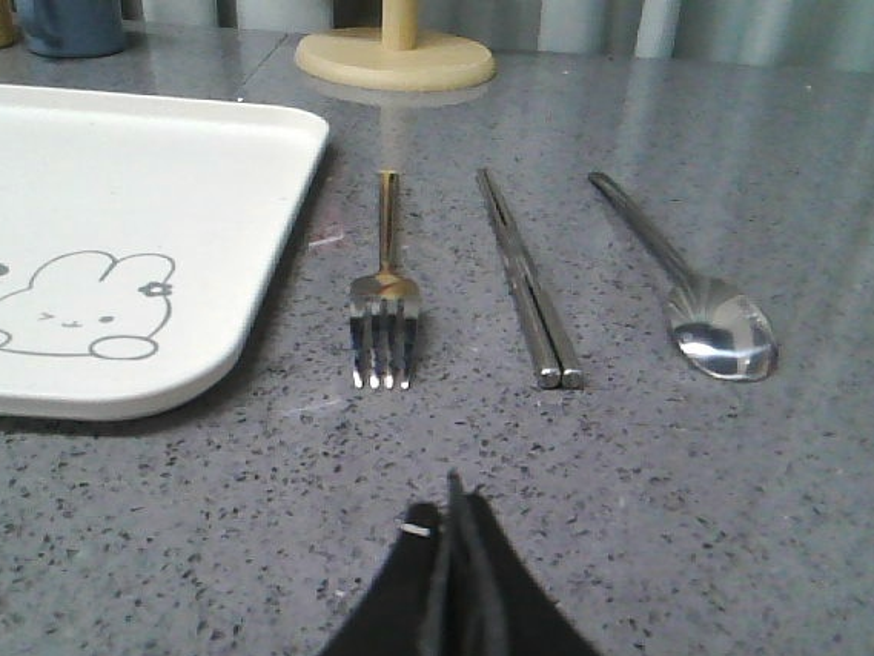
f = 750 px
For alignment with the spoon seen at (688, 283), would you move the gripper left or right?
right

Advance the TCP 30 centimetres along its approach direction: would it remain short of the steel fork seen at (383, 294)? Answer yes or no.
no

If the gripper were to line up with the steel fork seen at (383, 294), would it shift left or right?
left

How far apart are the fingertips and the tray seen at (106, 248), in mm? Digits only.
236

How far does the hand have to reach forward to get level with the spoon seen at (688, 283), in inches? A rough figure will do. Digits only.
7

